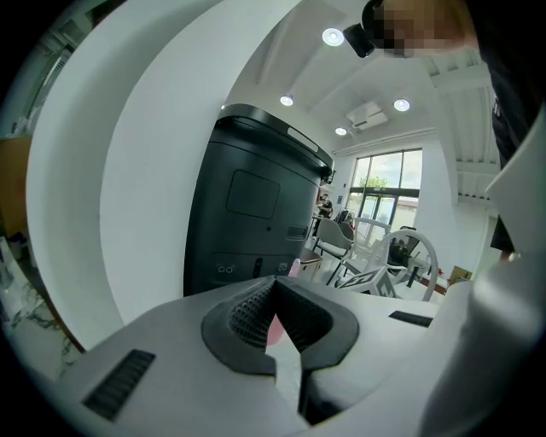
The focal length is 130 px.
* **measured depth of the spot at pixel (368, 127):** 426.5 centimeters
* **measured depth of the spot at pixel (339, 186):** 640.8 centimeters
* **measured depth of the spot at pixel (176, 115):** 10.6 centimeters
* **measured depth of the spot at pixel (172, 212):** 18.8 centimeters
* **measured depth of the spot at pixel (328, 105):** 416.7 centimeters
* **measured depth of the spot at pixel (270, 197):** 41.4 centimeters
